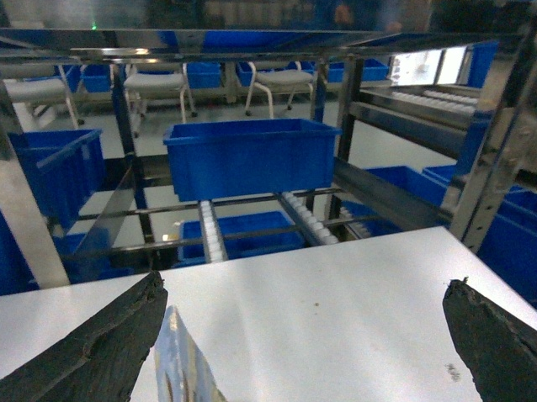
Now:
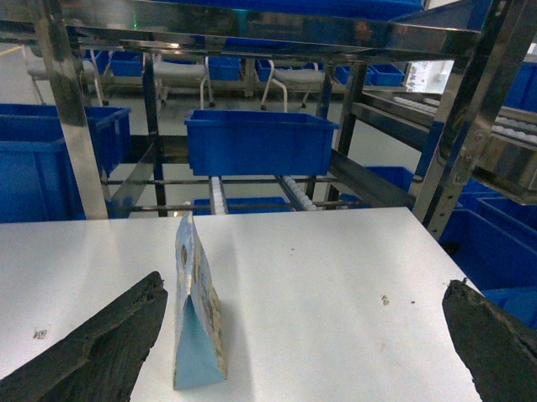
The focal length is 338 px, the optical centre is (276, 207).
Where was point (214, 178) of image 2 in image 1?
[203, 204]
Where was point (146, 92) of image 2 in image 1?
[117, 108]
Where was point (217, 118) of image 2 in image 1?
[201, 132]
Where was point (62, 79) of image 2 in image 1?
out of view
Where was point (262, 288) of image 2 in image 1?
[285, 375]
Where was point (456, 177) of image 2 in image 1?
[497, 185]
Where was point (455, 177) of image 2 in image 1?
[496, 184]
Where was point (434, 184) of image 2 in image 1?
[475, 196]
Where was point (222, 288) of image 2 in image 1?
[231, 380]
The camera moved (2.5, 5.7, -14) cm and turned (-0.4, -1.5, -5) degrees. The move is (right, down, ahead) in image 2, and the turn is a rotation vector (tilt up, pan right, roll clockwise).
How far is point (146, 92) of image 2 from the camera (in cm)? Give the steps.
Same point in image 1: (117, 108)
Lens distortion: small
Without the rotation = (117, 108) rotated by (0.4, 1.5, 5) degrees = (137, 94)
Disparity in x = 137 - 146 = -9 px, too small to triangulate
Estimated depth ≈ 115.4 cm
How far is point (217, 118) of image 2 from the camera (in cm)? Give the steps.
Same point in image 1: (201, 132)
Lens distortion: small
Without the rotation = (201, 132) rotated by (0.4, 1.5, 5) degrees = (217, 124)
Disparity in y = 124 - 118 = 6 px, too small to triangulate
Estimated depth ≈ 126.1 cm
